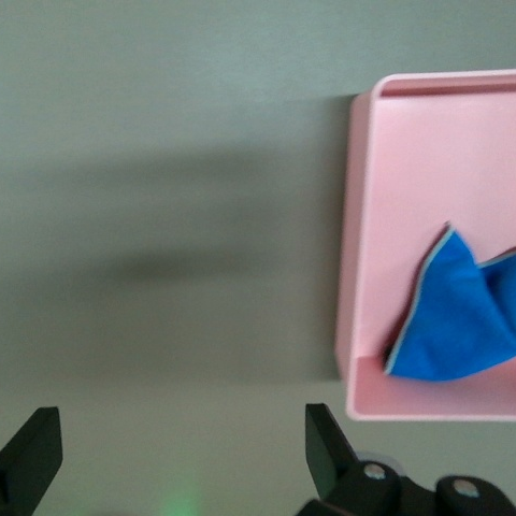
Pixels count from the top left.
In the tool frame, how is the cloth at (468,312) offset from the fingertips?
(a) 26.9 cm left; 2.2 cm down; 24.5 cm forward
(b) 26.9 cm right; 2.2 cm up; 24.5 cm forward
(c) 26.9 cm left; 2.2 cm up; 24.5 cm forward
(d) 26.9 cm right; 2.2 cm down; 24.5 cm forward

(d) 26.9 cm right; 2.2 cm down; 24.5 cm forward

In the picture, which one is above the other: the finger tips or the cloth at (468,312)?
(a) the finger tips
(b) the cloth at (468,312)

(b) the cloth at (468,312)

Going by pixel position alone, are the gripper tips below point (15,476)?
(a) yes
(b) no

(b) no

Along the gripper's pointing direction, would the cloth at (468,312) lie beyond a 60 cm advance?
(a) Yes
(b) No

(b) No

